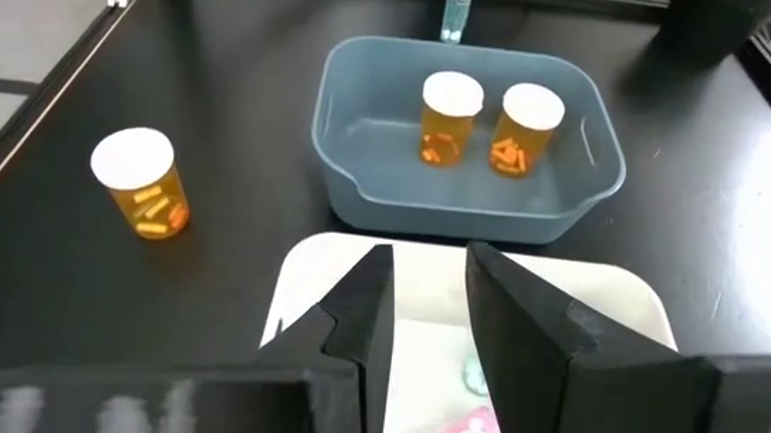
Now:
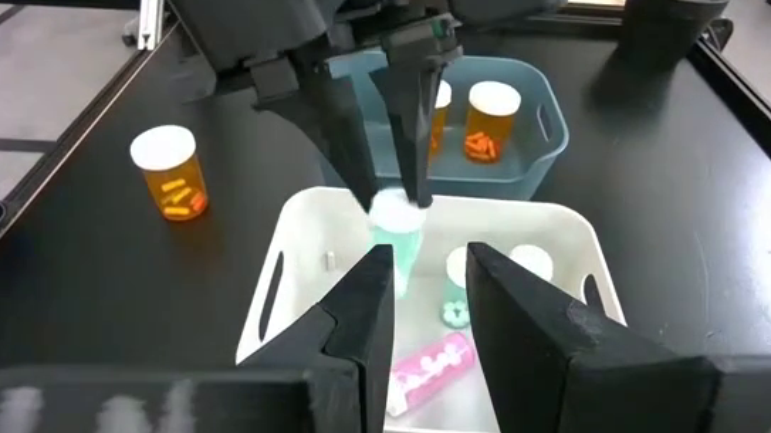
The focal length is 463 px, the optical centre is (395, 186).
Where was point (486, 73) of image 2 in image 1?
[523, 72]
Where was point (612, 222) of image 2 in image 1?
[655, 257]
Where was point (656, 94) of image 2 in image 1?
[700, 95]
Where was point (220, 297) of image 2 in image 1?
[204, 343]
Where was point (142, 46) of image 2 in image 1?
[113, 1]
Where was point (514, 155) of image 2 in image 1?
[547, 170]
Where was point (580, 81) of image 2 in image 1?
[610, 71]
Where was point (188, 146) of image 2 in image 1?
[164, 157]
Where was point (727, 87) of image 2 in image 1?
out of view
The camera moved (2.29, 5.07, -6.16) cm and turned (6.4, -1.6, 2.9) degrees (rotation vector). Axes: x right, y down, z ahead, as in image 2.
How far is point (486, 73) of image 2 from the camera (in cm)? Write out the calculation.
Same point in image 1: (523, 72)
Lens distortion: small
With the camera's turn undone = (523, 72) rotated by (-6.4, 1.6, -2.9) degrees = (530, 118)
Shift in y = 118 - 73 = 45 px
Pixels from centre = 118 - 186 = -68 px
Depth = (focal length · move down - pixels from centre · move ahead) / shift = (463 · 5.07 - (-68) · (-6.16)) / 45 = (2347.41 - 418.88) / 45 = 1928.53 / 45 = 42.9 cm
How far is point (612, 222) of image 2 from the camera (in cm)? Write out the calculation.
Same point in image 1: (655, 257)
Lens distortion: small
With the camera's turn undone = (655, 257) rotated by (-6.4, 1.6, -2.9) degrees = (683, 298)
Shift in y = 298 - 222 = 76 px
Pixels from centre = 298 - 186 = 112 px
Depth = (focal length · move down - pixels from centre · move ahead) / shift = (463 · 5.07 - 112 · (-6.16)) / 76 = (2347.41 - (-689.92)) / 76 = 3037.33 / 76 = 40.0 cm
